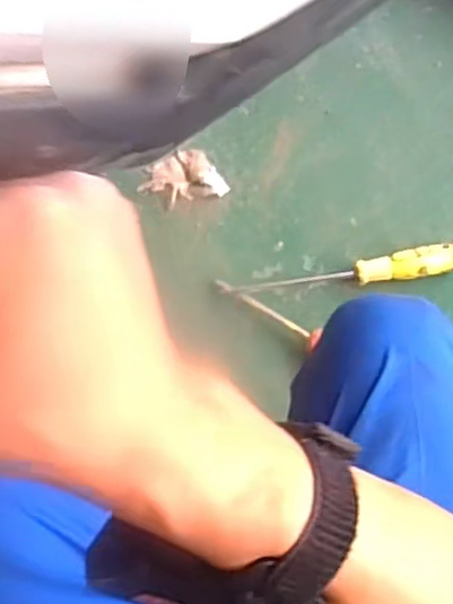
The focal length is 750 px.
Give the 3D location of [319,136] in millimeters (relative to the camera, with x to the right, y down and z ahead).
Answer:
(100, -179, 798)

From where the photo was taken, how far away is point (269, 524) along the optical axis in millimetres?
234

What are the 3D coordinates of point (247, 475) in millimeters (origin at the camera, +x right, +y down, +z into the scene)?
(7, 54, 234)

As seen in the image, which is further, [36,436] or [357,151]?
[357,151]

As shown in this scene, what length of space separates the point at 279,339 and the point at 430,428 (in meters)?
0.269

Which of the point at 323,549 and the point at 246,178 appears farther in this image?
the point at 246,178

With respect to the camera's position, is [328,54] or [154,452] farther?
[328,54]

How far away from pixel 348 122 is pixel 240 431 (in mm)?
614

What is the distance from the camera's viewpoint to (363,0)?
28.6 cm

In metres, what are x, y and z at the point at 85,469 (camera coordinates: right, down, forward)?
(-0.039, 0.047, 0.216)

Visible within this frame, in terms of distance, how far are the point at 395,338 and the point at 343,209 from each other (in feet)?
0.957

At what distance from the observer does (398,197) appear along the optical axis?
2.605 feet

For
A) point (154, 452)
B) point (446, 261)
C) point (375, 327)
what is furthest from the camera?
point (446, 261)

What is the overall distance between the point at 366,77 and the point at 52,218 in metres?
0.668

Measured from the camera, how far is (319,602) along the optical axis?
0.823 feet

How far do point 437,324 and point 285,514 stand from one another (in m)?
0.357

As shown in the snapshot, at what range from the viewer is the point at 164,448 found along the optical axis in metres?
0.222

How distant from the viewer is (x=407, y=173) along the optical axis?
2.605 feet

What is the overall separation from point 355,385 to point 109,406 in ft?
1.119

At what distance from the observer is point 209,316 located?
79.7cm

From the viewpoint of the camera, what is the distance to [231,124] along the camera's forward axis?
31.15 inches

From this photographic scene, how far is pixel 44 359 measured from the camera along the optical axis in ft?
0.662

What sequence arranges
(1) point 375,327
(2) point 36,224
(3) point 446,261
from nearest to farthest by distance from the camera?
(2) point 36,224 < (1) point 375,327 < (3) point 446,261
